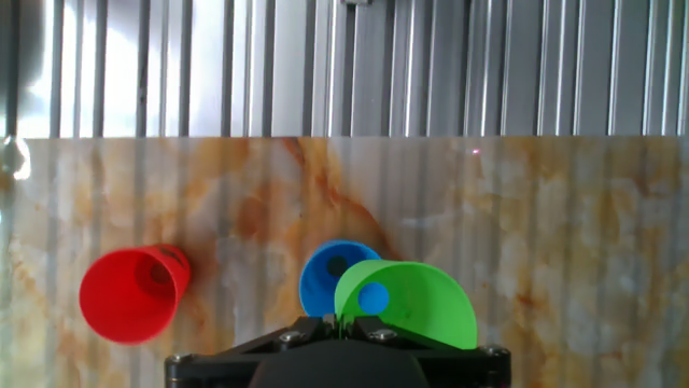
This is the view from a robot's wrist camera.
- the spot at pixel x=309, y=157 distance to camera: 486 millimetres
- measured depth of the spot at pixel x=101, y=160: 467 millimetres
- the spot at pixel x=492, y=121 camera range: 503 millimetres
- camera range to the spot at pixel x=291, y=32: 482 millimetres
